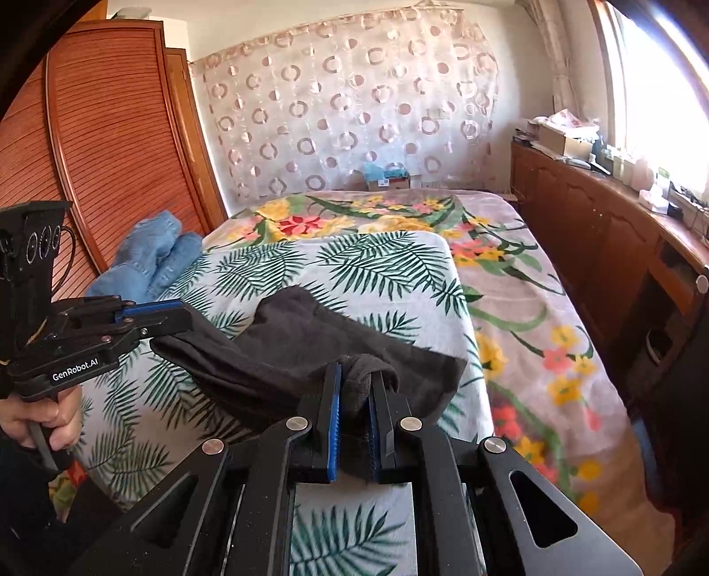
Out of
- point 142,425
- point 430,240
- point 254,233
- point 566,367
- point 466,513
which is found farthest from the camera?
point 254,233

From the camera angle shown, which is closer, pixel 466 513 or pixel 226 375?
pixel 466 513

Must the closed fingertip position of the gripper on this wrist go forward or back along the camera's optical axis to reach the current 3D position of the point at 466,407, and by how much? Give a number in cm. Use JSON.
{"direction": "forward", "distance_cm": 7.4}

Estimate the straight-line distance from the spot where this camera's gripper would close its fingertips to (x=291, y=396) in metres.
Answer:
0.035

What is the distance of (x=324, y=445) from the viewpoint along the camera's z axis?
69 mm

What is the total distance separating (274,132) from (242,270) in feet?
6.397

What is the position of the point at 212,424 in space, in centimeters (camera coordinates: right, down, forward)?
(-13.6, 11.8, 22.1)

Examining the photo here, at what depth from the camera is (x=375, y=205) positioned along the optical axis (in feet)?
4.221

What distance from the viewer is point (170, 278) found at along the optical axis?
43.4 cm

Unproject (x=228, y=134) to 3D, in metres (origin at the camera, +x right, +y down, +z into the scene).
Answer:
(-1.056, -1.434, 1.837)

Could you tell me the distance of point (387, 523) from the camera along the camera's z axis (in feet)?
0.474

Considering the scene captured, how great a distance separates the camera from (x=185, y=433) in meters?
0.215

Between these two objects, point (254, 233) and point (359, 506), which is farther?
point (254, 233)

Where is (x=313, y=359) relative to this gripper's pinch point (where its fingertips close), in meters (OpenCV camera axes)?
(-0.037, 0.016, 0.120)

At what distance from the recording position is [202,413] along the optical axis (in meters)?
0.232

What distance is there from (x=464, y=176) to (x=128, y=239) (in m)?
2.109

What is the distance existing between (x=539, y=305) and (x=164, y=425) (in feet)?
2.741

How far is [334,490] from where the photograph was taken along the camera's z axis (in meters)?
0.170

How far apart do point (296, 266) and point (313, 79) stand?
6.417ft

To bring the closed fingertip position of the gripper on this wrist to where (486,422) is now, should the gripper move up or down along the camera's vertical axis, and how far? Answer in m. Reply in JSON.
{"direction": "down", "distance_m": 0.060}

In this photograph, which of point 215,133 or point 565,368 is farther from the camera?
point 215,133

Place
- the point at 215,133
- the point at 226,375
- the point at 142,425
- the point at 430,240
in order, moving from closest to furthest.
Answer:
the point at 226,375 → the point at 142,425 → the point at 430,240 → the point at 215,133

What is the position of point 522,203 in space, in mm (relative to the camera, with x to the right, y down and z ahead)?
(1247, -731, 1645)

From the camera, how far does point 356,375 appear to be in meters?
0.116

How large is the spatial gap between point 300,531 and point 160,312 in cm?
18.7

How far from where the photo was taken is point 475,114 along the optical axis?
1511mm

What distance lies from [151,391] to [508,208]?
141.0cm
